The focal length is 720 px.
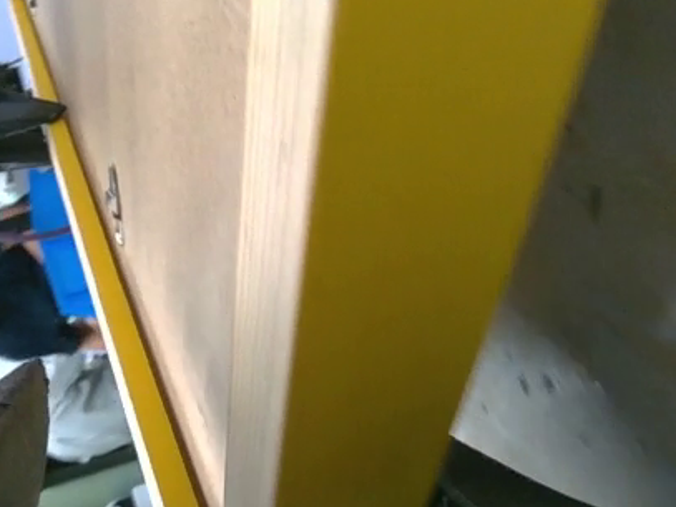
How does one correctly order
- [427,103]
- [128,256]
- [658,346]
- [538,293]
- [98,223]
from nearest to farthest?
[427,103] → [658,346] → [538,293] → [128,256] → [98,223]

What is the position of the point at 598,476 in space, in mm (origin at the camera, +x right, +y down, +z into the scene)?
(41, 36, 123)

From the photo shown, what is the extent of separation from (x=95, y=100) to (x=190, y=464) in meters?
0.125

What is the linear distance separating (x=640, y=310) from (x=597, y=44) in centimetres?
3.5

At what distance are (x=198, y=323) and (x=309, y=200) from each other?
0.102m

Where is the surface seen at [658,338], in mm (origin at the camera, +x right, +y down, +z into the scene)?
(41, 11, 102)

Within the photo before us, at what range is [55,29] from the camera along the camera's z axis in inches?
11.68

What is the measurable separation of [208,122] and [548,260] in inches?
2.43

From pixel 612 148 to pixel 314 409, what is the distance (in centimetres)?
5.8

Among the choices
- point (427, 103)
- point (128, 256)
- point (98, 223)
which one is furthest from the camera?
point (98, 223)

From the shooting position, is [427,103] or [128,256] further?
[128,256]

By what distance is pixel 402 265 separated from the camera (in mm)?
59

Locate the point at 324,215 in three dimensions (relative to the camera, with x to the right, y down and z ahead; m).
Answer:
(-0.001, -0.003, 0.054)

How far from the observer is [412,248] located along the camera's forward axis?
0.190 ft

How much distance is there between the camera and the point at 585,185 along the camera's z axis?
0.106 meters

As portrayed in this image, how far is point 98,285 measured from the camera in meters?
0.218

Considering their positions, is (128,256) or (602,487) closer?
(602,487)

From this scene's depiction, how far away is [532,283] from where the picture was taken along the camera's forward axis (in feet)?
0.409

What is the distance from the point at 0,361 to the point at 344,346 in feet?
4.430

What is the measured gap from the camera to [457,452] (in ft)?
0.329

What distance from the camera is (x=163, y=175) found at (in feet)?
0.526

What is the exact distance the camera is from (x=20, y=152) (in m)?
0.288

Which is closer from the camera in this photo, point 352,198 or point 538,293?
point 352,198
